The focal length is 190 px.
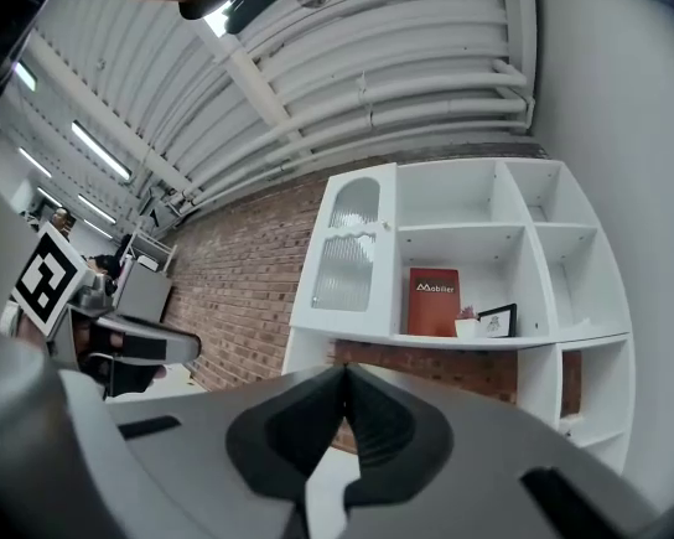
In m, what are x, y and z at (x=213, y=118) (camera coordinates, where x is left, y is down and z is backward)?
(1.278, -1.545, -1.429)

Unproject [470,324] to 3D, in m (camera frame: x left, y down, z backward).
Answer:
(-0.320, 0.132, -0.381)

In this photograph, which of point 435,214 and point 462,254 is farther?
point 435,214

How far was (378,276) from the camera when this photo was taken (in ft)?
1.629

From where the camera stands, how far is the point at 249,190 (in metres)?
1.944

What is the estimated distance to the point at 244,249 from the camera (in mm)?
1467

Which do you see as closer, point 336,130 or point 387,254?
point 387,254

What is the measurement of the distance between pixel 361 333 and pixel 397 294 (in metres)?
0.165

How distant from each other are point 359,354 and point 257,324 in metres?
0.659

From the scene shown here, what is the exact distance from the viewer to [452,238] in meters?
0.528

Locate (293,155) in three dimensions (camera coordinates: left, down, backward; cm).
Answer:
(38.1, -97.0, -144.3)

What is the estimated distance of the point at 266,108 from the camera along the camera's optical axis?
120.8 cm

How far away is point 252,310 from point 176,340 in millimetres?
1086

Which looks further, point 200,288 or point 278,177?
point 278,177

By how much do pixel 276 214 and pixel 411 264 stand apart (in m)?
1.178

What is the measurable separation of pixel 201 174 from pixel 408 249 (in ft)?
9.736

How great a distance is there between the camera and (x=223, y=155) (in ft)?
6.130

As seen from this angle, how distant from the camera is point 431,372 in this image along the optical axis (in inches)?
23.33

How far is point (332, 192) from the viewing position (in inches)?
29.44

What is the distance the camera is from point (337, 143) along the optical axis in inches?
51.38

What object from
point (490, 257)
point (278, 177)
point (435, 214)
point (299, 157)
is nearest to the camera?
point (490, 257)

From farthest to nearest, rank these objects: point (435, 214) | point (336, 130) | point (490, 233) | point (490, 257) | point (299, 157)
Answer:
point (299, 157), point (336, 130), point (435, 214), point (490, 257), point (490, 233)

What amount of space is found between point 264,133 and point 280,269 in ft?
4.807
